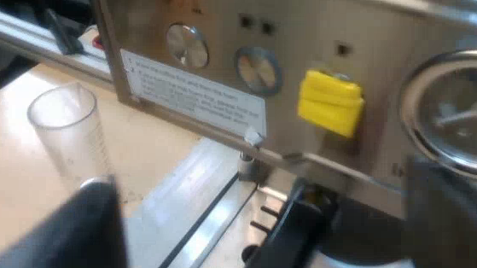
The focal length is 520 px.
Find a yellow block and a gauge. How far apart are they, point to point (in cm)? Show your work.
Yellow block: pixel (329, 101), depth: about 17.0 cm
Gauge: pixel (468, 112), depth: about 15.5 cm
Difference in the image plane: about 3.9 cm
Depth difference = 17.0 - 15.5 = 1.5 cm
Straight-line distance = sqrt(difference in the image plane^2 + depth difference^2) = sqrt(3.9^2 + 1.5^2) = 4.2 cm
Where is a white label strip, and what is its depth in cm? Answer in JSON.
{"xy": [191, 95], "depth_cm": 21.3}
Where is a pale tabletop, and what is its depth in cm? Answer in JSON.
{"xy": [12, 171], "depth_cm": 51.3}
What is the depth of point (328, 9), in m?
0.155
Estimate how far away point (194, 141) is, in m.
0.541
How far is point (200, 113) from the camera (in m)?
0.217
